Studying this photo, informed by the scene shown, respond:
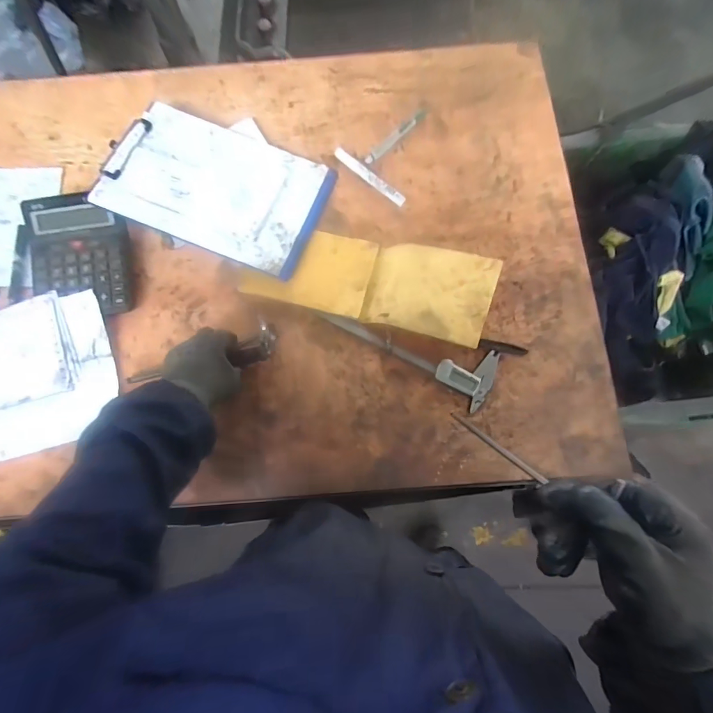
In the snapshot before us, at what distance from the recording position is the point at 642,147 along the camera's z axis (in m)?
0.772

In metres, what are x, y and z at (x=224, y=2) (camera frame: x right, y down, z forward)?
(-0.311, -0.813, 1.002)

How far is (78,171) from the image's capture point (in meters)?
0.652

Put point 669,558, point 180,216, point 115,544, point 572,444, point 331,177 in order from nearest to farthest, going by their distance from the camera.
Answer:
1. point 669,558
2. point 115,544
3. point 572,444
4. point 180,216
5. point 331,177

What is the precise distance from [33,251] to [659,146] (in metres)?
1.065

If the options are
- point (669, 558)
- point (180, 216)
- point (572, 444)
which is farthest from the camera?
point (180, 216)

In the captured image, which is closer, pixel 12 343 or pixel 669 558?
pixel 669 558

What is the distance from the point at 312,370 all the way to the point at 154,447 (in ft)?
0.795

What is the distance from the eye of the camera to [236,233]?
0.597 metres

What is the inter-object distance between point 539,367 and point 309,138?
51.3 centimetres

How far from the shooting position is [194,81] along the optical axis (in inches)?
28.68

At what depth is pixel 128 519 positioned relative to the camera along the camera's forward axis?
1.133ft

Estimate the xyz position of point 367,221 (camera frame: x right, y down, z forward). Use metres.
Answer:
(0.015, -0.204, 0.634)

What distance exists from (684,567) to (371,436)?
13.96 inches

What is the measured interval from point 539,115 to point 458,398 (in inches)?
19.65

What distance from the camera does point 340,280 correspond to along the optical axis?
1.975 ft

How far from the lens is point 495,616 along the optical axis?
0.314m

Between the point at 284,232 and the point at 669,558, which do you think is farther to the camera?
the point at 284,232

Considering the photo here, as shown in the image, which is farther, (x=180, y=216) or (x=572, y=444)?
(x=180, y=216)

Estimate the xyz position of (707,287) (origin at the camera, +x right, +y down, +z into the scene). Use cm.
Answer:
(62.4, -11.6, 72.8)

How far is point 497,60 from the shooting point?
729 mm

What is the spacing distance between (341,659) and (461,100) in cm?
79.3

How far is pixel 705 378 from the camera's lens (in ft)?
2.407
